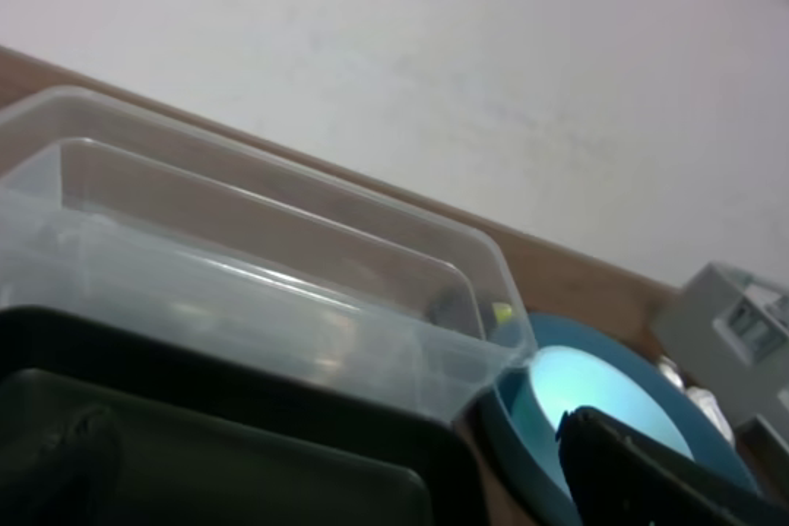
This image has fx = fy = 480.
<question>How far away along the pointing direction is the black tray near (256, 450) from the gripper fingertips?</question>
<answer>12.1 centimetres forward.</answer>
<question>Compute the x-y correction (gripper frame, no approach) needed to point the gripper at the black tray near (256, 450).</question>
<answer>To center the black tray near (256, 450) on the tool axis, the gripper moves 4.6 centimetres to the left and 13.8 centimetres down.</answer>
